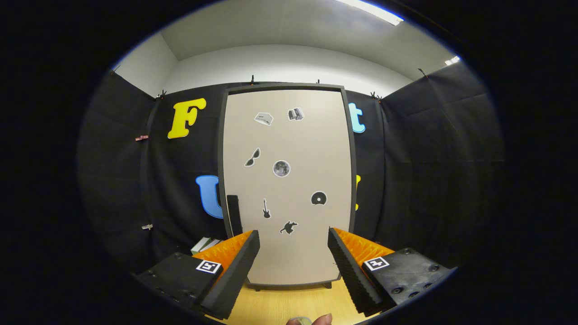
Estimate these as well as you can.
Report the depth value at the spot at (185, 91). In inches, please. No need to be exact.
Answer: Around 32 in.
Report the depth value at the spot at (245, 130). In inches, please. No need to be exact.
Answer: Around 15 in.
Report the depth value at the spot at (369, 190). In inches, please. No need to be exact.
Answer: Around 37 in.
Report the depth value at the spot at (298, 222). In inches, please. No need to be exact.
Answer: Around 15 in.
